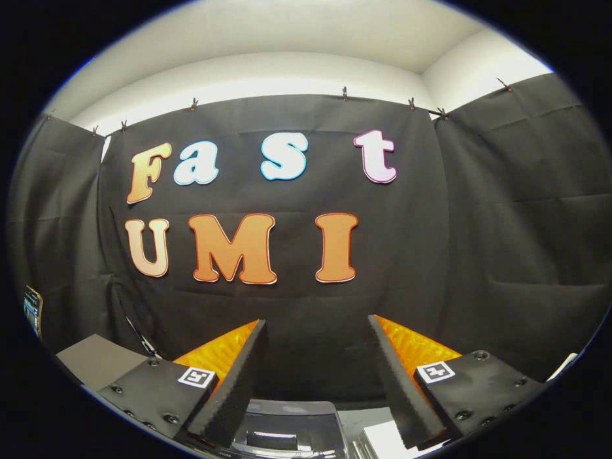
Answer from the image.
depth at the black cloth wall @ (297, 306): 87.5 centimeters
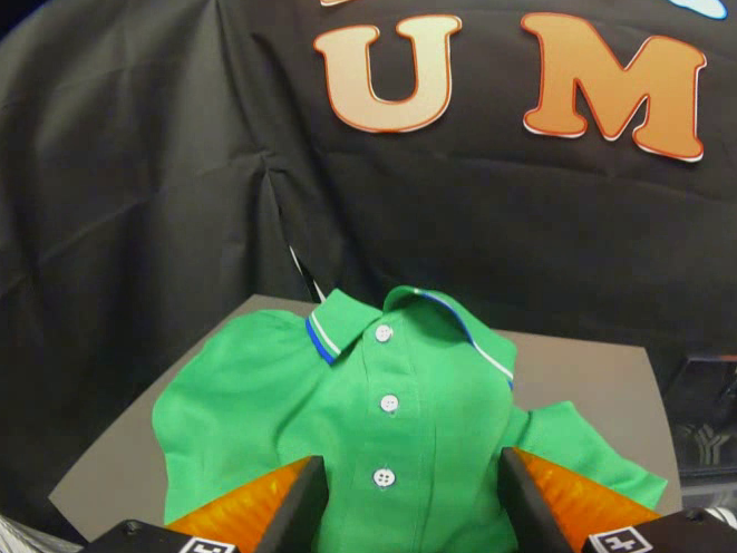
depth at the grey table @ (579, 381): 23.5 centimeters
